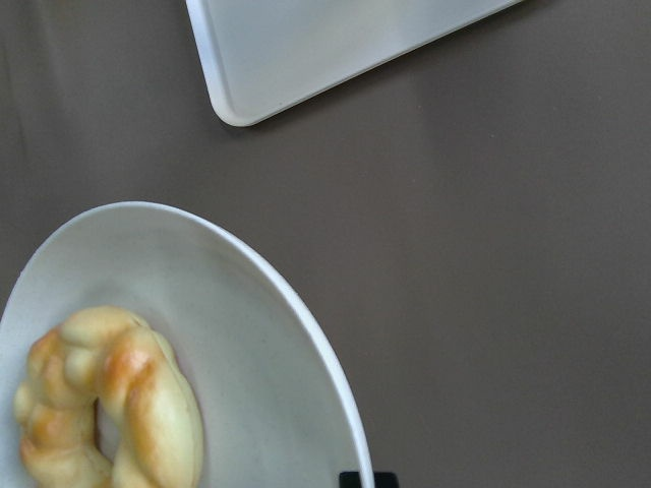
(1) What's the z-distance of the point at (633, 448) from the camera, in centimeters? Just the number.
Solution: 30.0
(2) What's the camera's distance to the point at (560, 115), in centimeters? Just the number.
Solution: 31.2
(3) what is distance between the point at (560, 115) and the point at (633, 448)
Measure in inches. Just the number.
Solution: 8.7
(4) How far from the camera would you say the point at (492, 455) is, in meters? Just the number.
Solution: 0.337
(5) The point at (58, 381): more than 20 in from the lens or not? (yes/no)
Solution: No.
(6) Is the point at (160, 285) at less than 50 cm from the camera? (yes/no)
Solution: Yes.
